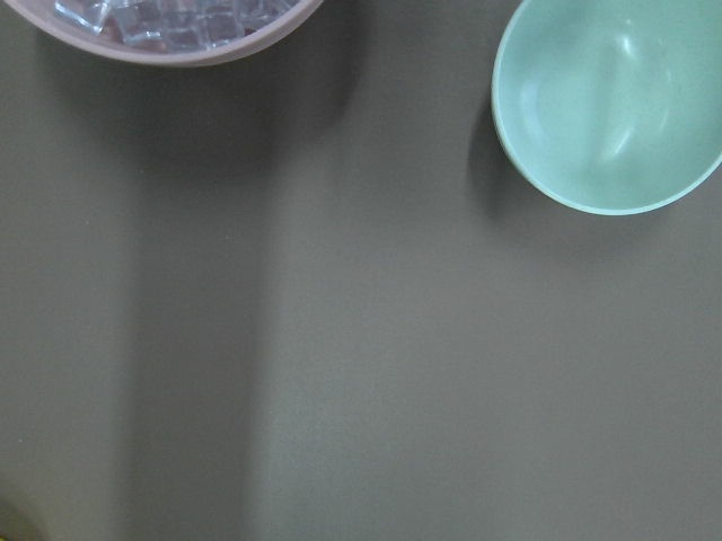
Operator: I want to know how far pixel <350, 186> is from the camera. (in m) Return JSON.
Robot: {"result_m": 0.336}
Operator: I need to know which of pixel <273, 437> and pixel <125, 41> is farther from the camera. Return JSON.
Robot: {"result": "pixel <273, 437>"}
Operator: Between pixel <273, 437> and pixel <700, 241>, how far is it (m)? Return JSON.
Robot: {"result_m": 0.313}
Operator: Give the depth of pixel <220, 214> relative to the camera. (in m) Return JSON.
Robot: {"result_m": 0.337}
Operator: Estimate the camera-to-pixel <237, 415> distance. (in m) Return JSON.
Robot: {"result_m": 0.355}
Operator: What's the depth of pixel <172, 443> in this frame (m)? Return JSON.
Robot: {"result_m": 0.358}
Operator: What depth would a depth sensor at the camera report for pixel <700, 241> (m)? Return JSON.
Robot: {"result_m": 0.342}
